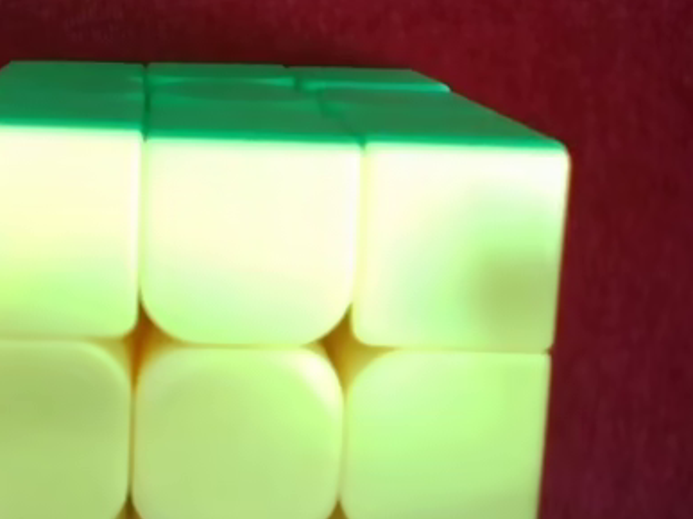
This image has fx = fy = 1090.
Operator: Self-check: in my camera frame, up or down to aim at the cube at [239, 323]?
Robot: Up.
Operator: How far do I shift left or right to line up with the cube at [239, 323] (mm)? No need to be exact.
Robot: Left: 4 millimeters.
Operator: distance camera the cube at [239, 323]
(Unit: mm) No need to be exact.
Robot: 102 millimeters.
